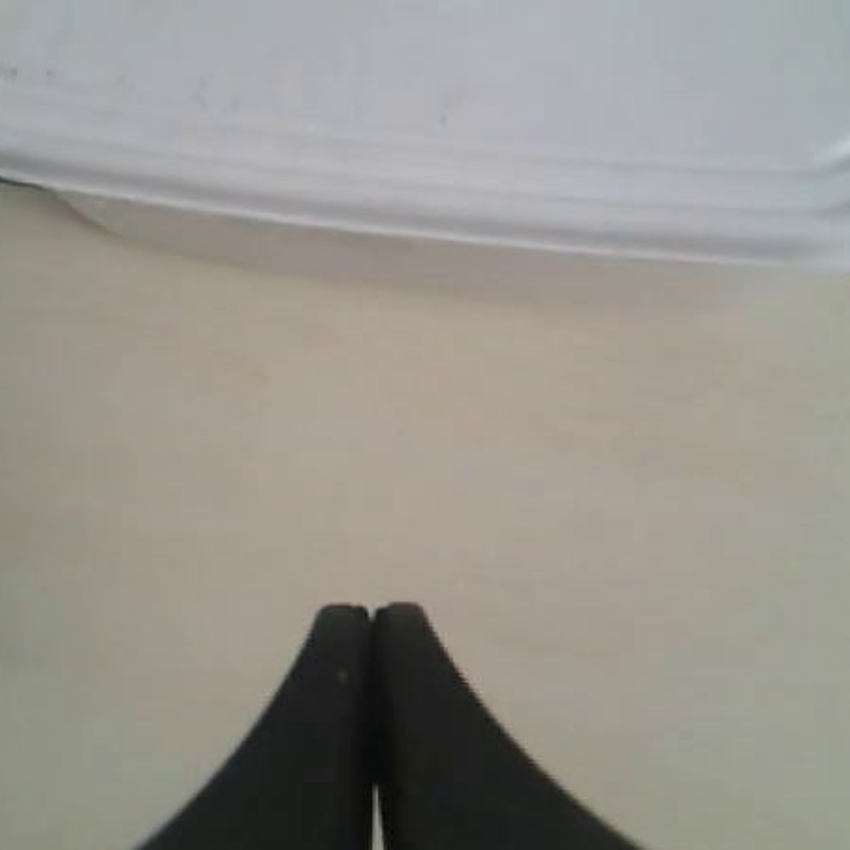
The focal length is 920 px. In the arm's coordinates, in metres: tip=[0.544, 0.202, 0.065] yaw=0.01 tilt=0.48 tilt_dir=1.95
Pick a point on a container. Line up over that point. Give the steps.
Container: pixel (420, 93)
Where the gripper would land: (430, 606)
Gap right in the image ≈ 0.003 m
Gap up in the image ≈ 0.089 m
Image right, in the arm's axes = (cos(yaw), sin(yaw)) = (cos(0.01), sin(0.01)) = (1.000, 0.010)
Image up, in the arm's axes = (-sin(yaw), cos(yaw)) = (-0.010, 1.000)
Move = gap right × image right + gap up × image up = 0.003 × (1.000, 0.010) + 0.089 × (-0.010, 1.000) = (0.002, 0.089) m
Target = tip + move = (0.544, 0.202) + (0.002, 0.089) = (0.546, 0.291) m
Distance to move = √(0.002² + 0.089²) = 0.089 m
Lined up before moving (within 0.02 m)? 0.089 ≥ 0.02, so no
